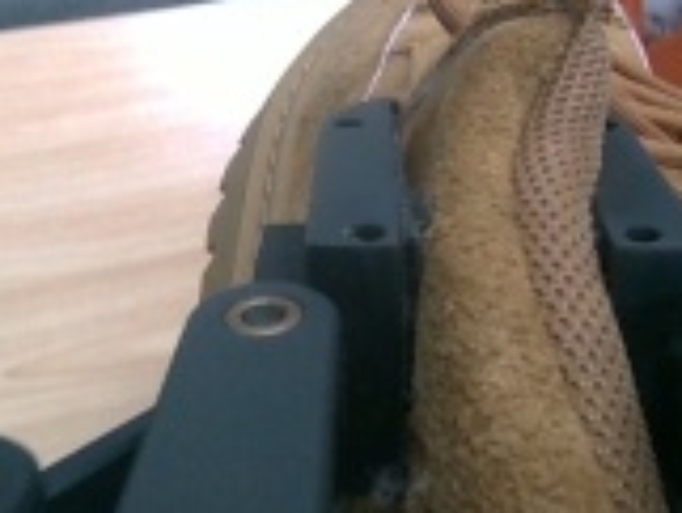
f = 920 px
[request] How far is the surface at <86, 197> located from the surface at <459, 286>, in inches? Roughly is fine. Reply in plain English.
[reply] Straight-line distance, the surface at <86, 197> to the surface at <459, 286>: 14 inches.
[request] How far away does the boot at <527, 383> sit from the point where this was shot, in inches? Roughly is fine. Use a full sentence.
[reply] The camera sees the boot at <527, 383> at a depth of 3 inches.
[request] Identify the one closer to the camera: the surface at <86, 197> or the surface at <607, 320>. Use a full sentence.
[reply] Of the two, the surface at <86, 197> and the surface at <607, 320>, the one nearest the camera is the surface at <607, 320>.
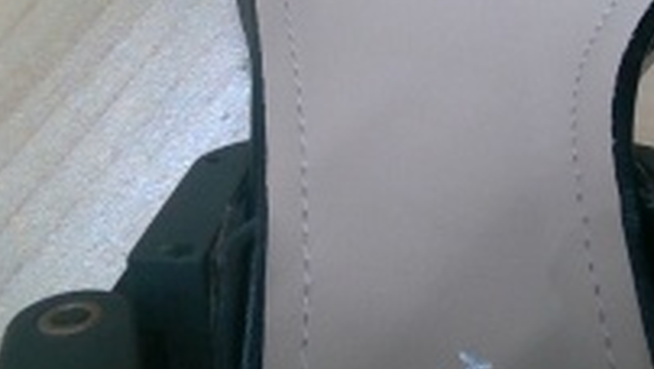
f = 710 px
[request] How far is the surface at <105, 195> located from the surface at <312, 85>, in inches? Roughly is fine. Reply in plain English.
[reply] Straight-line distance, the surface at <105, 195> to the surface at <312, 85>: 2 inches.
[request] How far away does the beige insole at <451, 144> sit from the point where this was shot, in inches? Roughly is fine. Use a full sentence.
[reply] The camera sees the beige insole at <451, 144> at a depth of 3 inches.
[request] Identify the one closer to the camera: the surface at <11, 40> or the surface at <493, 351>. Use a full sentence.
[reply] Of the two, the surface at <11, 40> and the surface at <493, 351>, the one nearest the camera is the surface at <493, 351>.
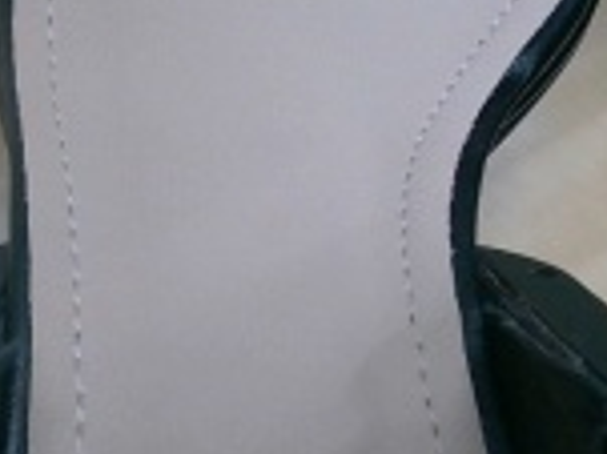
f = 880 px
[request] How far is the surface at <42, 339> located from the insole at <247, 247>, in inches? Roughly is fine. Reply in plain English.
[reply] Straight-line distance, the surface at <42, 339> to the insole at <247, 247>: 1 inch.
[request] How far away does the insole at <247, 247> sit from the point where this was shot, in inches? Roughly is fine. Use a full sentence.
[reply] The camera sees the insole at <247, 247> at a depth of 4 inches.
